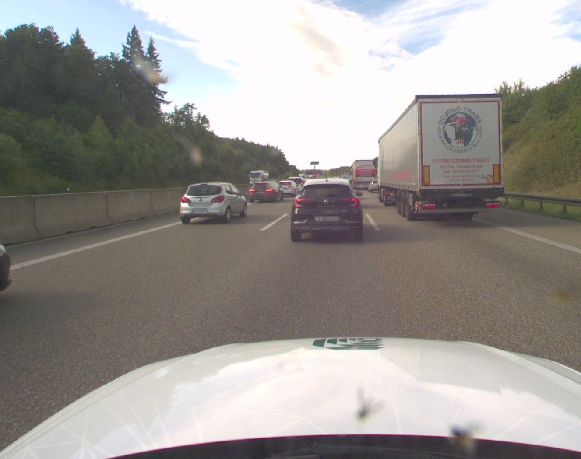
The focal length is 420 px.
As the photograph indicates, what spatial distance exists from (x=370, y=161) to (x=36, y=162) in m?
37.5

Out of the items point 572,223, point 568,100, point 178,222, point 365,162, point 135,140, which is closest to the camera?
point 572,223

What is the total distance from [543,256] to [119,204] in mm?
14341

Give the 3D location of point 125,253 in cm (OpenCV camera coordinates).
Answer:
(-343, 46, 965)

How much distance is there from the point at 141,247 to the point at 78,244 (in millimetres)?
1835

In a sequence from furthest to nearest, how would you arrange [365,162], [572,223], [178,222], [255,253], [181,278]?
[365,162], [178,222], [572,223], [255,253], [181,278]

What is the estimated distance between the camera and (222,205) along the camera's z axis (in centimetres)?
1538

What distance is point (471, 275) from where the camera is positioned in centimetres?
651

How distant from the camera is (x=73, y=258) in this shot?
30.4 feet

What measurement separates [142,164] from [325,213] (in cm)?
6323

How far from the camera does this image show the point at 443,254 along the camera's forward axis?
824 cm

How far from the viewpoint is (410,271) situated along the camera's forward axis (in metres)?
6.89

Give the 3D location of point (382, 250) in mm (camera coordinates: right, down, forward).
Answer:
(1952, 444, 8852)

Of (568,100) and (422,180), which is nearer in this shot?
(422,180)

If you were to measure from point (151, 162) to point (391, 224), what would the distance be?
62.5 m

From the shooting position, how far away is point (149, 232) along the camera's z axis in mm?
13708

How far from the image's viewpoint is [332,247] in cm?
965

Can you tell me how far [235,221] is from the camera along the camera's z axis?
16256mm

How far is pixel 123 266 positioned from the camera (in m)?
8.35

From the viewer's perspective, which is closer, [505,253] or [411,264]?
[411,264]

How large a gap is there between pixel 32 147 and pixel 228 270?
50.2 m

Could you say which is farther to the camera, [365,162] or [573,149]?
[365,162]

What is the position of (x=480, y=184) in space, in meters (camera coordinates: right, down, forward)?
(5.59, -1.29, 11.89)
